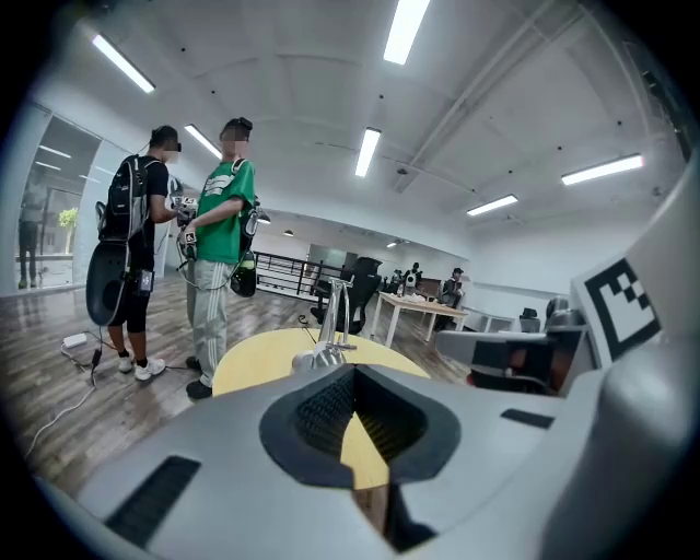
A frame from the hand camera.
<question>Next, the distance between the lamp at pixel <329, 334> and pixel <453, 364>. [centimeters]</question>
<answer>The distance is about 246.5 centimeters.</answer>
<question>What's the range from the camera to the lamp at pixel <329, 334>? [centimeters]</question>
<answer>Looks like 37.2 centimeters.</answer>
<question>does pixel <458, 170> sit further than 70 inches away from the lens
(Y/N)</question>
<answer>Y</answer>
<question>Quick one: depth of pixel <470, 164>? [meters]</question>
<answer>About 2.308 meters from the camera.</answer>
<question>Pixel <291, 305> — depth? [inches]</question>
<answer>Looks like 128.9 inches.</answer>
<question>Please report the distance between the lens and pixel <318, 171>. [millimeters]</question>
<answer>Depth: 3739 millimeters.</answer>
